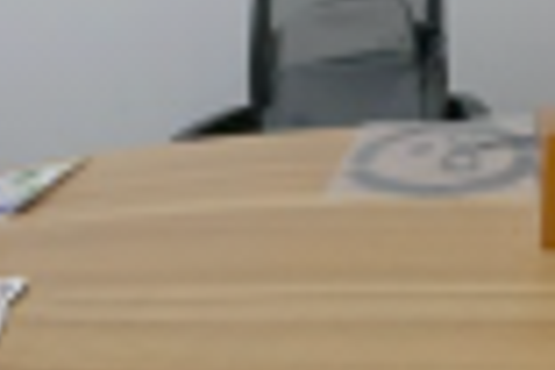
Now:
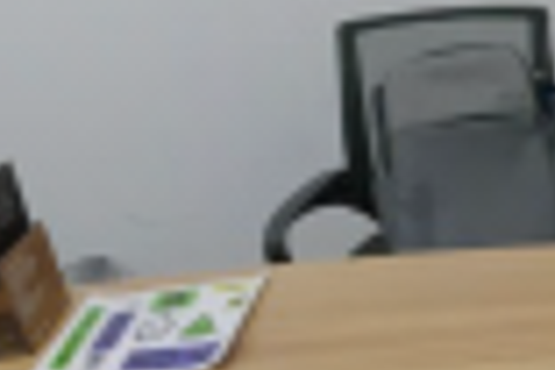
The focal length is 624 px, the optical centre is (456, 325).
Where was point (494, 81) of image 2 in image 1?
[377, 25]
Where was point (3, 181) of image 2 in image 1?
out of view
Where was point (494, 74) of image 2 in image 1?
[378, 19]
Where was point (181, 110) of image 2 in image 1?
[134, 57]
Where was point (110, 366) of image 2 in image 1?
out of view
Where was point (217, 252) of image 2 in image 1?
hidden
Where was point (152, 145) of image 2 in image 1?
[108, 89]
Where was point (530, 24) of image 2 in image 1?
out of view
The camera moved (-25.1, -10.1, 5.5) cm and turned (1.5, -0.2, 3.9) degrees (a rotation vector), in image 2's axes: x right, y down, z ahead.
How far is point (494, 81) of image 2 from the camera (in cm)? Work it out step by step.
Match in image 1: (377, 25)
Lens distortion: too large to triangulate
Estimated depth ≈ 104.6 cm
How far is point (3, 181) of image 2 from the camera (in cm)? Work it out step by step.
Match in image 1: out of view, so can't triangulate
Estimated depth ≈ 44.1 cm
